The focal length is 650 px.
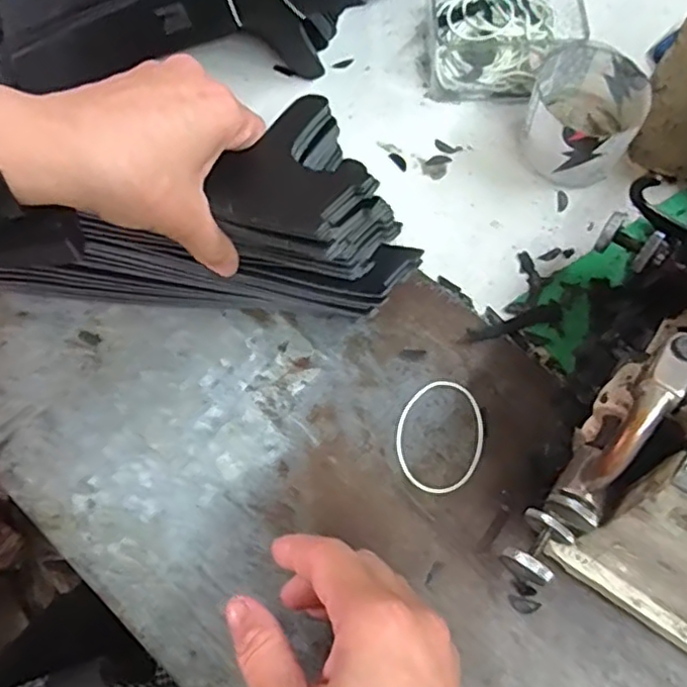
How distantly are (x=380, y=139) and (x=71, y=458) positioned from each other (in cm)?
27.9

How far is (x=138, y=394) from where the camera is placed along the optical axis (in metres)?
0.37

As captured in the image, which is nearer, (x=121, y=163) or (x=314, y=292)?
(x=121, y=163)

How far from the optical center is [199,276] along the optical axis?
35.8 cm

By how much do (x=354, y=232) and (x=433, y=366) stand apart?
98mm

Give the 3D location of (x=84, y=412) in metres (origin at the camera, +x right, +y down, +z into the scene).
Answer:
(-0.147, 0.039, 0.367)

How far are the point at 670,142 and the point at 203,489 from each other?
342mm

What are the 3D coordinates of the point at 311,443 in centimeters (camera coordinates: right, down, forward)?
(-1.8, 5.5, 35.7)

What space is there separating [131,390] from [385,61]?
0.29 m

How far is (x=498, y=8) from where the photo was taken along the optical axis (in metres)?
0.45

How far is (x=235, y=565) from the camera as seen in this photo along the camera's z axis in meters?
0.33

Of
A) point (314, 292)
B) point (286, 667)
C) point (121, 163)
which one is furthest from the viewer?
point (314, 292)

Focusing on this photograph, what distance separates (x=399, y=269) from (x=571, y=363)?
115 millimetres

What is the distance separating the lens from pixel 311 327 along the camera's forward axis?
383 mm

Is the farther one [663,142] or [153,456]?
[663,142]

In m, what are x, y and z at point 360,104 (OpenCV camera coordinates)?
(0.012, -0.167, 0.451)

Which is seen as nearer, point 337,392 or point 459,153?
point 337,392

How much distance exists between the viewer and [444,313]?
0.39 m

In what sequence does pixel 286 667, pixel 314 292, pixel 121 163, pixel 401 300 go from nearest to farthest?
pixel 286 667, pixel 121 163, pixel 314 292, pixel 401 300

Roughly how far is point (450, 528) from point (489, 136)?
0.26 metres

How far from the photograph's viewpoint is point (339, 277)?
33.5 cm

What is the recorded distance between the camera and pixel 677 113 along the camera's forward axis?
1.246 ft

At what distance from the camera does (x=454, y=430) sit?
14.12 inches
